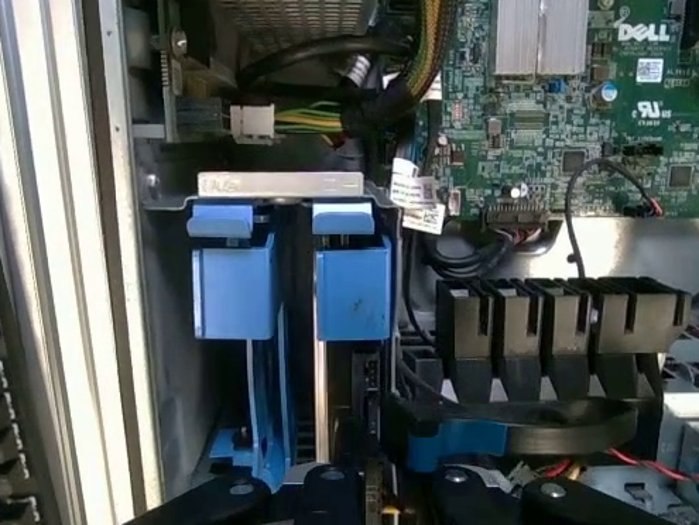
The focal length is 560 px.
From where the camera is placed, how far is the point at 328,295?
15.6 centimetres

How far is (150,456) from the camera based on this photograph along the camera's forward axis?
0.150 m

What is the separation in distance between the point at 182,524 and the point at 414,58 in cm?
17.6

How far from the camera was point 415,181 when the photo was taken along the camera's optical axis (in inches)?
8.98

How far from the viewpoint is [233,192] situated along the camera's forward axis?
150 millimetres

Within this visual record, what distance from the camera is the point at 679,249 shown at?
12.43 inches

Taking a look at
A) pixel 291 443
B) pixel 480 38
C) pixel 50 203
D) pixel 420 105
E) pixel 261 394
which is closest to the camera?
pixel 261 394

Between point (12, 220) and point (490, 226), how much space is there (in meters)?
0.264

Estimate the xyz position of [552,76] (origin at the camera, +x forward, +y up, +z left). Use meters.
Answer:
(0.281, 0.094, -0.103)

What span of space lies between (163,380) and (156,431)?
1.4cm

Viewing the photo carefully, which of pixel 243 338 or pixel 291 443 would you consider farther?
pixel 291 443

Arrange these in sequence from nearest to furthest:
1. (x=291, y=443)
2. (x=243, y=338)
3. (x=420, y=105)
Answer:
(x=243, y=338), (x=291, y=443), (x=420, y=105)

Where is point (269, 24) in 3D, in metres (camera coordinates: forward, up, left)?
(0.203, 0.087, 0.030)

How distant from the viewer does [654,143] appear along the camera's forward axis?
0.291 meters

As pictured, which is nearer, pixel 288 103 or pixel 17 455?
pixel 288 103

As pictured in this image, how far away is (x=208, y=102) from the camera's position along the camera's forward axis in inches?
6.30

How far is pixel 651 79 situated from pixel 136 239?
0.268 meters

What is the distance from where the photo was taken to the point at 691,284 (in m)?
0.321

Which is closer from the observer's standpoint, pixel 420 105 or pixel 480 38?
pixel 420 105

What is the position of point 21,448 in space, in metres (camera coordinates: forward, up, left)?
(0.316, -0.108, 0.190)

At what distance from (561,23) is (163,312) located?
22.8 centimetres

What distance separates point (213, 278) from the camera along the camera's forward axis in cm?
15.4

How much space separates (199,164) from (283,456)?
113mm
